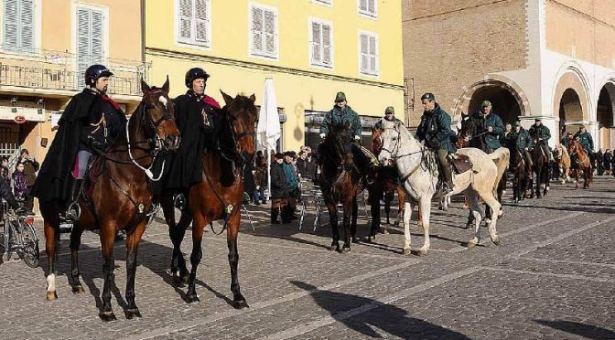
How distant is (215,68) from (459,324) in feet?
55.8

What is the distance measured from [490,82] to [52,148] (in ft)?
102

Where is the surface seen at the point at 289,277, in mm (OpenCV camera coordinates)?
(-244, 1471, 8242)

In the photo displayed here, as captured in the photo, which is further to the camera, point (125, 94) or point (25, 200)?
point (125, 94)

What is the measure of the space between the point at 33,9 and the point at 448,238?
1329cm

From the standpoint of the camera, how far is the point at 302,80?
24438 millimetres

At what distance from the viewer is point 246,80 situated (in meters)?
22.4

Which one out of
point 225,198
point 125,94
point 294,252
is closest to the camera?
point 225,198

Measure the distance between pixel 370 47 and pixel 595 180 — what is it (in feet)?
43.2

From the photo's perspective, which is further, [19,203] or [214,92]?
[214,92]

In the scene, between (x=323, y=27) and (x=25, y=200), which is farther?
(x=323, y=27)

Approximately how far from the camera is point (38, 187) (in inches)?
280

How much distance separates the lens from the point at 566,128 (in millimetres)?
37625

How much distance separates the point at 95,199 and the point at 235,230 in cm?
159

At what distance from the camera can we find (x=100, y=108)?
22.9ft

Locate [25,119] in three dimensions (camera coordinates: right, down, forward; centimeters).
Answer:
(-769, -138, 1641)

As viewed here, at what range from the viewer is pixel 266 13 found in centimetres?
2305

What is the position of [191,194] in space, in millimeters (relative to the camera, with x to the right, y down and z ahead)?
(-1381, 289, 7191)

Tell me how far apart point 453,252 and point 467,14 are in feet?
94.0

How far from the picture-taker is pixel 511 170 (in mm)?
18344

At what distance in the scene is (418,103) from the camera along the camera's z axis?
37281mm

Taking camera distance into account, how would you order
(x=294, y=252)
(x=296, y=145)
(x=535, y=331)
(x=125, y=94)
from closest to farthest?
(x=535, y=331) < (x=294, y=252) < (x=125, y=94) < (x=296, y=145)

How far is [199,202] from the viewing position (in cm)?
709
